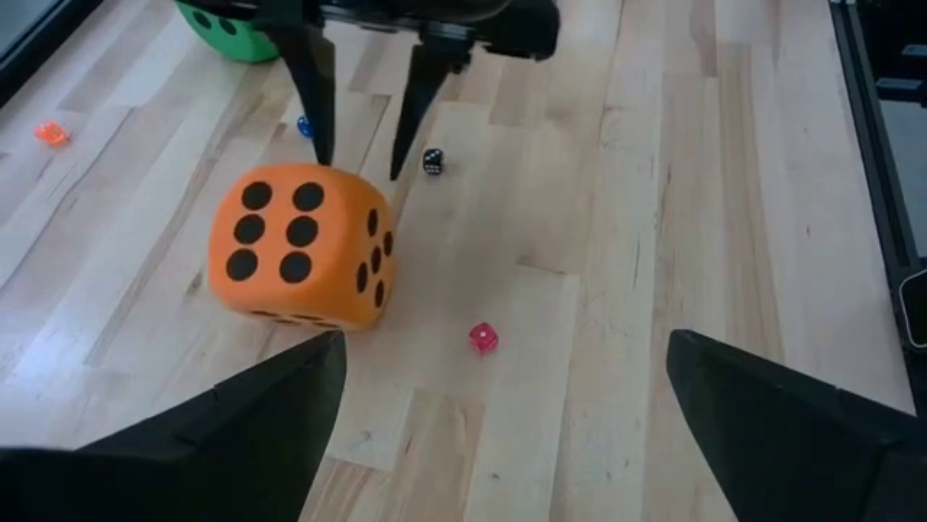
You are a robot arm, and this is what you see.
Q1. distance left right from fingers to the green die at (242, 44)? In centimetres, please. Roughly is fine.
A1. 21 cm to the left, approximately.

Q2. How far must I push the gripper forward so the fingertips line up with the green die at (242, 44)? In centimetres, please. Roughly is fine.
A2. Still 35 cm.

Q3. How far forward of the tool tip is the orange die at (300, 239), along the tool axis? In centimetres, please. Roughly is fine.
A3. 13 cm more.

Q4. how far left-right is the orange die at (300, 239) relative to the hand
In centimetres, please. Roughly is fine.
A4. For the orange die at (300, 239): 9 cm to the left.

